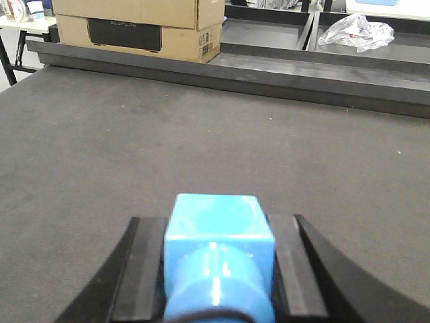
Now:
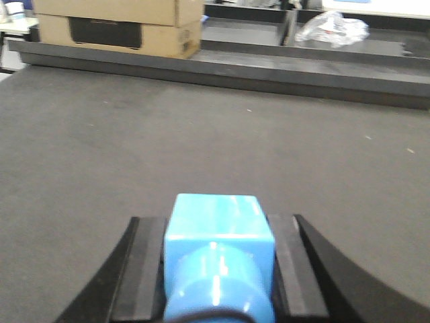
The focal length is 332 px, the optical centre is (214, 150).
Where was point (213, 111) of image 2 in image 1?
[233, 118]
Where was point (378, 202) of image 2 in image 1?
[410, 224]
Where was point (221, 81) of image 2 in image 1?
[241, 87]
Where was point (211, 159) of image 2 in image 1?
[230, 171]
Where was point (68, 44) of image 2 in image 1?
[87, 45]
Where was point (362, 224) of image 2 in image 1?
[393, 249]
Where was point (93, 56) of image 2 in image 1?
[111, 58]
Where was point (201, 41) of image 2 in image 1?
[221, 44]
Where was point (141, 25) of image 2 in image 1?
[160, 27]
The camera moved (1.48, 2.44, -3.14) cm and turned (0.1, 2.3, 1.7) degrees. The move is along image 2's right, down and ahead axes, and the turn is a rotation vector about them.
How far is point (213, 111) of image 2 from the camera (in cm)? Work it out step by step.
In image 1: (233, 118)
Lens distortion: small
Corrected for the turn = (233, 118) rotated by (-0.1, -2.3, -1.7) degrees = (219, 118)
Shift in y = 118 − 111 = 7 px, too small to triangulate
Depth ≈ 91.4 cm
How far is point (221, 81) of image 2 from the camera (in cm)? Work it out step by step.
In image 1: (241, 87)
Lens distortion: small
Corrected for the turn = (241, 87) rotated by (-0.1, -2.3, -1.7) degrees = (226, 87)
Shift in y = 87 − 81 = 6 px, too small to triangulate
Depth ≈ 102.8 cm
